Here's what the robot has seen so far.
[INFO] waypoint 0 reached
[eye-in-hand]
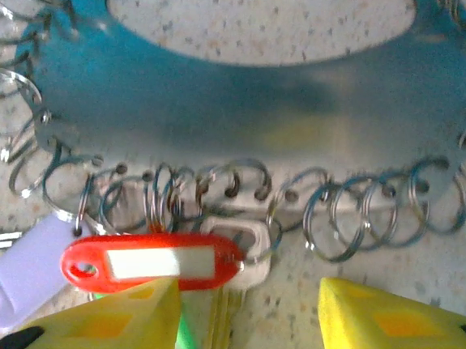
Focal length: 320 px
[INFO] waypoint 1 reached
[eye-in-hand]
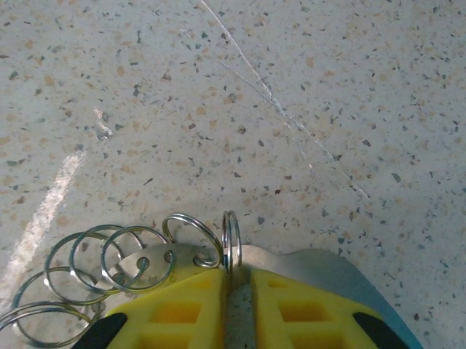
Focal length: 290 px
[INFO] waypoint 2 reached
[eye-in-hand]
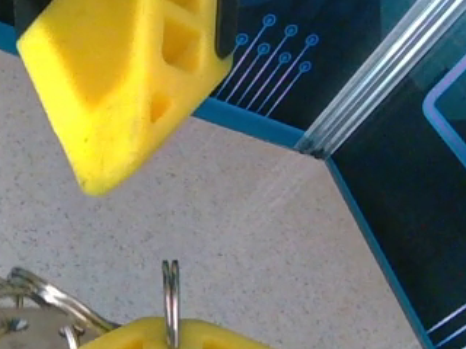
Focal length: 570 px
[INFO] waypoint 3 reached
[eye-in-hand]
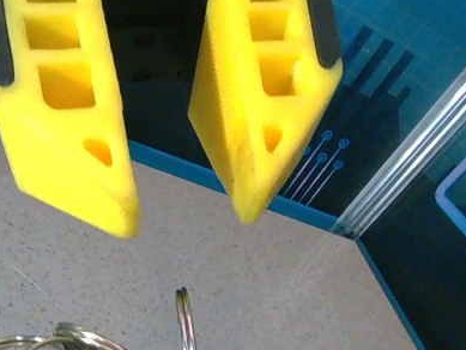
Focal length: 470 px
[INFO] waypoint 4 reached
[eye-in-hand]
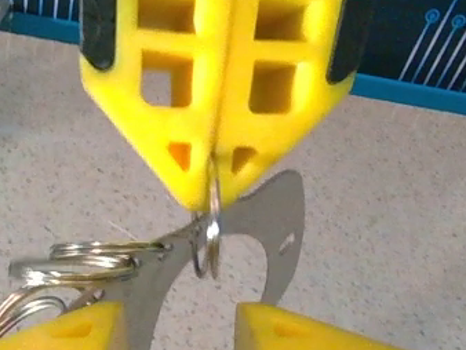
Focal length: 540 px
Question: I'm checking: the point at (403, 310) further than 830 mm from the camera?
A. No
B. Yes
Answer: A. No

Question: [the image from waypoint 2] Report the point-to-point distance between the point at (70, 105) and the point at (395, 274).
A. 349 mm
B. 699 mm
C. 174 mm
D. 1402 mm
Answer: B. 699 mm

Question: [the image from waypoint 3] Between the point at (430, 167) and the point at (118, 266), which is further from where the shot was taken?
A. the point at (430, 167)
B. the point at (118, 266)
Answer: A. the point at (430, 167)

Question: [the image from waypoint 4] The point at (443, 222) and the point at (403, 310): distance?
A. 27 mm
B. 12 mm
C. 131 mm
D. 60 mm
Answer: C. 131 mm

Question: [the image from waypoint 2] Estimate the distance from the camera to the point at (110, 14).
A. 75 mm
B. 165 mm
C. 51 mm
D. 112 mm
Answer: D. 112 mm

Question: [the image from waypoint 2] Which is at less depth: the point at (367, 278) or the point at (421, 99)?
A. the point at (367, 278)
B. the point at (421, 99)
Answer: A. the point at (367, 278)

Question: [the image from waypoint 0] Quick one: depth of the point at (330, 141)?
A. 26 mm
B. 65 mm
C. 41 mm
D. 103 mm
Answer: D. 103 mm

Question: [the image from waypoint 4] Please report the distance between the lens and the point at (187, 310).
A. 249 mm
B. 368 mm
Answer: B. 368 mm

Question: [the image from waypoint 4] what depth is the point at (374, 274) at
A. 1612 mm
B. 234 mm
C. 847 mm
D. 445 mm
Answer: D. 445 mm

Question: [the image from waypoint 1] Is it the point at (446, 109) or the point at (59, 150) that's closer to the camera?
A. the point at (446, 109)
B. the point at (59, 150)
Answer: B. the point at (59, 150)

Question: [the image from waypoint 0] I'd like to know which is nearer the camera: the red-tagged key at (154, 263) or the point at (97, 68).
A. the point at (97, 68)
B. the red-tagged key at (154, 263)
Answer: B. the red-tagged key at (154, 263)

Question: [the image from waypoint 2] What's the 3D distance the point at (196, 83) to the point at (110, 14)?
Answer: 22 mm.

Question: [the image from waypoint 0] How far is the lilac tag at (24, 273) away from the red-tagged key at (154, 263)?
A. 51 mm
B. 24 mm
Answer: A. 51 mm

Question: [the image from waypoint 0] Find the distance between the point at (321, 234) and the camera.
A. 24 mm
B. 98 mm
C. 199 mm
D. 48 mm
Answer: B. 98 mm

